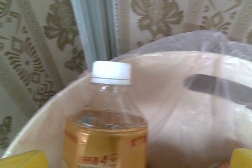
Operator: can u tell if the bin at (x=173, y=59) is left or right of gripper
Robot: Pretty sure it's right.
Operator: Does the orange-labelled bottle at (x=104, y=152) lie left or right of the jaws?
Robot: Pretty sure it's left.
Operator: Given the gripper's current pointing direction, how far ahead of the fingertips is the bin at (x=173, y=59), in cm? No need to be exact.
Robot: Around 11 centimetres to go.
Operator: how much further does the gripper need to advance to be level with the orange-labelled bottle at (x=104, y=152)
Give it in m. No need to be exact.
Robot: 0.03 metres forward.
